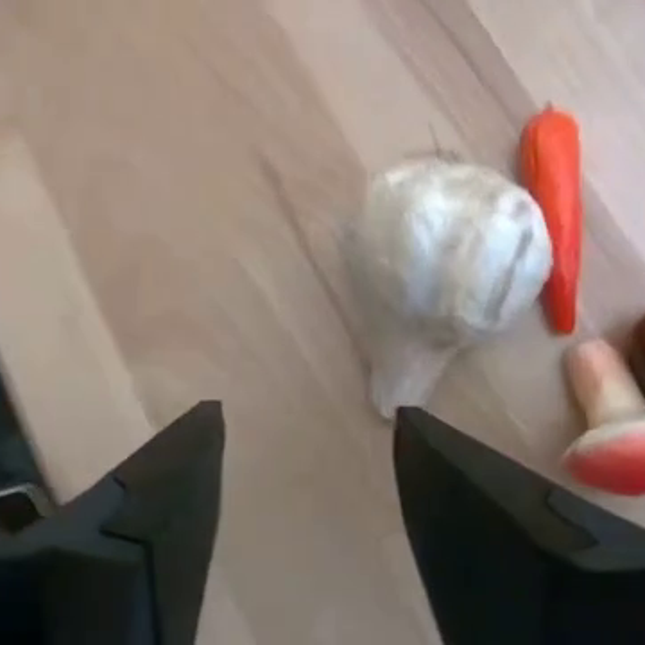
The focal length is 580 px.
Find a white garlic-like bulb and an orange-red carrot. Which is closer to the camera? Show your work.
White garlic-like bulb: at (448, 242), depth: about 11.5 cm
Orange-red carrot: at (549, 149), depth: about 14.0 cm
Comparison: 11.5 < 14.0
Closer to the camera: white garlic-like bulb
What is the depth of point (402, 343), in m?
0.141
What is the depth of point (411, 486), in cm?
9.5
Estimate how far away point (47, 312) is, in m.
0.194
